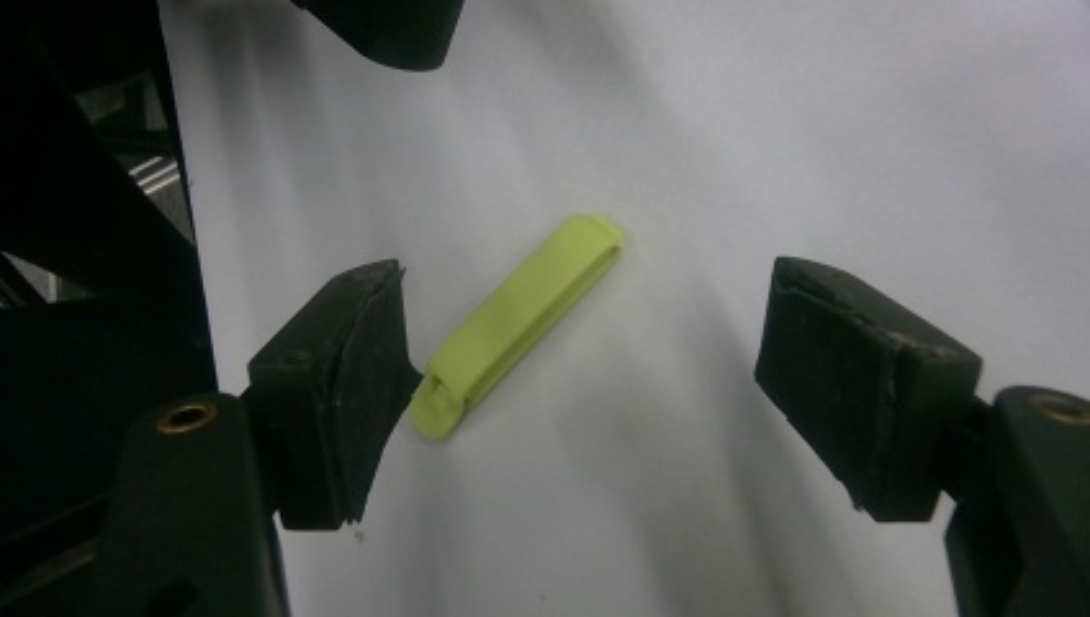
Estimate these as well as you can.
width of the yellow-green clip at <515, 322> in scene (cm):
1.5
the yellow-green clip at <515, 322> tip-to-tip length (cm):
6.7
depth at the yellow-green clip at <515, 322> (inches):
5.0
